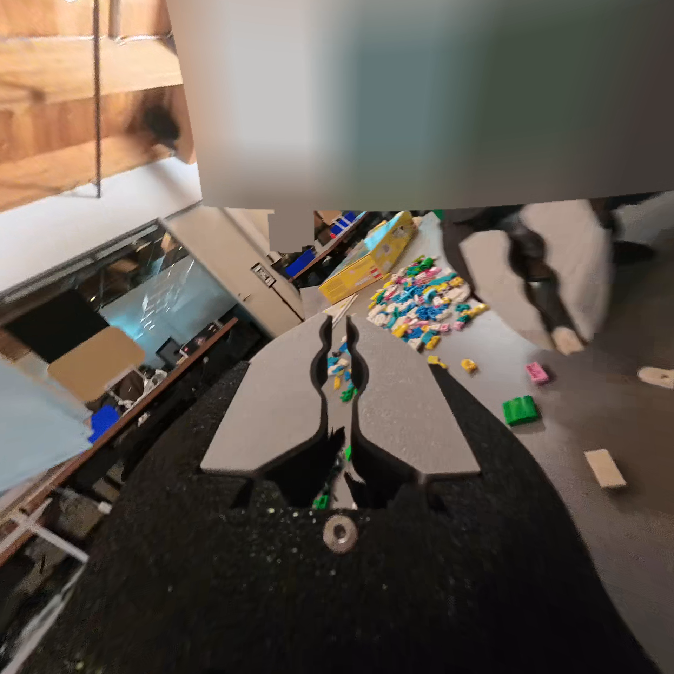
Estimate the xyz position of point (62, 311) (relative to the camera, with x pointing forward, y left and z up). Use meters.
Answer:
(1.252, 1.214, 0.113)

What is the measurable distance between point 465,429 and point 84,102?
4.681m

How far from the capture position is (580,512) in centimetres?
11.8

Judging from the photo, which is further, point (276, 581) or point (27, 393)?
point (27, 393)

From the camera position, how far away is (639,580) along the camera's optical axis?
9.5cm

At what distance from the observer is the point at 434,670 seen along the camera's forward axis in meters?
0.036

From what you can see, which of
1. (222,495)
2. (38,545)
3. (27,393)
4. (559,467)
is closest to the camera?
(222,495)

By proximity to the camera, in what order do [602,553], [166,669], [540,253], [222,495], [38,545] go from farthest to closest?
[38,545] > [540,253] > [602,553] > [222,495] > [166,669]

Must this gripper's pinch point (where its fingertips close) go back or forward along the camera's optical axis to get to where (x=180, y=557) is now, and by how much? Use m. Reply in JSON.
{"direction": "back", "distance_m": 0.097}

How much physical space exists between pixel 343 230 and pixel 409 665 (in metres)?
3.120

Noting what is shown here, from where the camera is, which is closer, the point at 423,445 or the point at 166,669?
the point at 166,669

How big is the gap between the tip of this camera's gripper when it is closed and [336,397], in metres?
0.214

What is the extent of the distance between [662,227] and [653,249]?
0.091ft

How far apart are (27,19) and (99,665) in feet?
13.053

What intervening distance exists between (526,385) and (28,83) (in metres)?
3.764

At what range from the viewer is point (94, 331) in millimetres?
1359

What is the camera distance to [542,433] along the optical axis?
0.153 meters

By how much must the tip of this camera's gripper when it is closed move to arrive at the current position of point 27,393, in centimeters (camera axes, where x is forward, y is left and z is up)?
(15.3, 32.4, -6.9)

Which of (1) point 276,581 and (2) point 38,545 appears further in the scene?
(2) point 38,545

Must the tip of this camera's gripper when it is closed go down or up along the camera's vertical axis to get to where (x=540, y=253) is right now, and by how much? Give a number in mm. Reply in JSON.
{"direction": "up", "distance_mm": 46}

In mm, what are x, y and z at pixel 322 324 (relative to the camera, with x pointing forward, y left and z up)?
(116, 6, 5)

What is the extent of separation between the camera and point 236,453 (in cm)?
6.7

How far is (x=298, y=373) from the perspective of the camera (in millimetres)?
90

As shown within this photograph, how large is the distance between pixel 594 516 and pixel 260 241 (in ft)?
16.729

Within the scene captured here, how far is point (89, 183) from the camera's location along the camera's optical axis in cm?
339.8

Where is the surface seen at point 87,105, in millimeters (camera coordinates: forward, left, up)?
(3026, 2673, 2474)

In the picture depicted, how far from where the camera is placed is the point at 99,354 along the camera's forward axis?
1365 millimetres
